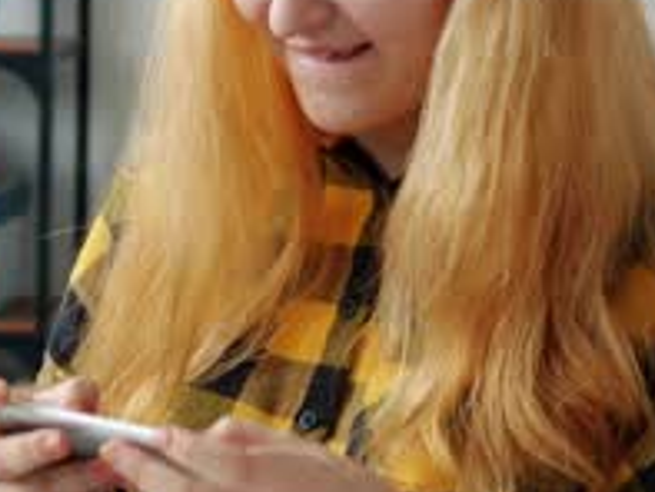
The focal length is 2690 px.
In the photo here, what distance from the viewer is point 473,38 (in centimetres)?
160

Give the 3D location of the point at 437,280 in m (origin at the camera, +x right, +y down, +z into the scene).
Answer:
(0.06, 0.02, 1.60)

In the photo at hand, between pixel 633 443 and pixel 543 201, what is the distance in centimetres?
16

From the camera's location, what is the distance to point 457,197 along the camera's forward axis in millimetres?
1592

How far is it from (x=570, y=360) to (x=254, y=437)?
0.90 feet

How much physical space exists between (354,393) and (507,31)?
239 millimetres

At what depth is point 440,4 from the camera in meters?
1.65

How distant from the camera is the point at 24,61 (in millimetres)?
3990

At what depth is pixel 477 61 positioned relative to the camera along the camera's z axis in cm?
160

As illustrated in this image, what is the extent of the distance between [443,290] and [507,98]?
0.39 ft

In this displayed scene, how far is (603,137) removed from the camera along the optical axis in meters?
1.63

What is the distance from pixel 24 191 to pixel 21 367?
0.93ft

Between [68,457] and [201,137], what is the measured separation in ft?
0.99

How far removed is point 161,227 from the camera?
172 centimetres

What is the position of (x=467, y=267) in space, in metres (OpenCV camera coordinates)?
(0.08, 0.01, 1.59)

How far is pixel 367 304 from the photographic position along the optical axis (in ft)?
5.50

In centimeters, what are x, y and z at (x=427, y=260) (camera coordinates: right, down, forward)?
(6, 1, 161)

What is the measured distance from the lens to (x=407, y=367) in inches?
63.8
